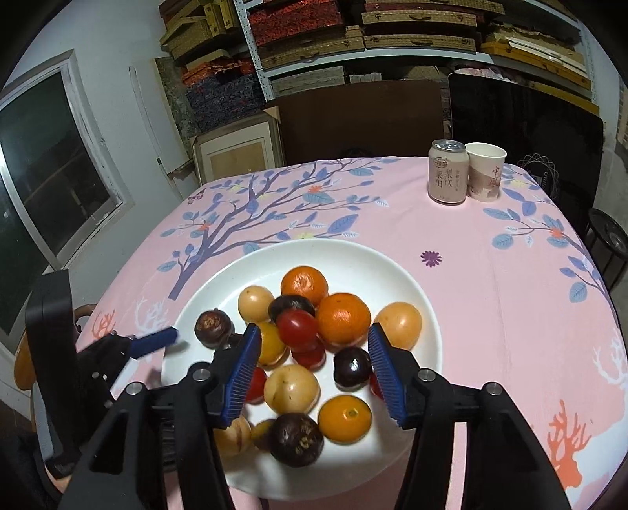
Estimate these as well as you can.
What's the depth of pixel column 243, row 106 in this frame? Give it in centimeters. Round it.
117 centimeters
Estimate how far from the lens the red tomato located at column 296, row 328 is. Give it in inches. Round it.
7 inches
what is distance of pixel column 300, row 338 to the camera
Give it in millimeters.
168 millimeters
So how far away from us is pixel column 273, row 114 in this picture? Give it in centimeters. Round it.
106 centimeters
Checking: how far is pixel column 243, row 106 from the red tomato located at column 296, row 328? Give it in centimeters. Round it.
149 centimeters
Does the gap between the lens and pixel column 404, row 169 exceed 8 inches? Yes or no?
yes
